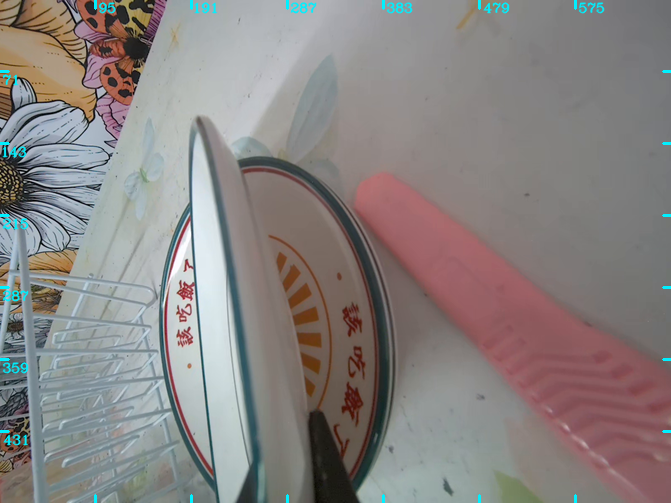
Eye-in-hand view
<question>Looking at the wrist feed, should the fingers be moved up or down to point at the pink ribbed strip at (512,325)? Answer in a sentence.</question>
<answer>Head up to aim at the pink ribbed strip at (512,325).</answer>
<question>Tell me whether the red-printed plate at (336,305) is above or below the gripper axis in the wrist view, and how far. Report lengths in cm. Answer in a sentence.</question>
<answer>You need 0.8 cm up.</answer>
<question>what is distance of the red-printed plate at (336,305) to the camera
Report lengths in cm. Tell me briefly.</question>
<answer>Estimated at 14.0 cm.</answer>
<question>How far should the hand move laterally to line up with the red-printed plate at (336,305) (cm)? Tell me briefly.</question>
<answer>2.2 cm to the right, approximately.</answer>
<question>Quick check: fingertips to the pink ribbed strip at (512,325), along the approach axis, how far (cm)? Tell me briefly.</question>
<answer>Roughly 1.8 cm.</answer>
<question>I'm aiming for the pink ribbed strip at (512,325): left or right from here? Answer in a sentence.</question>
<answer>I'm going with right.</answer>
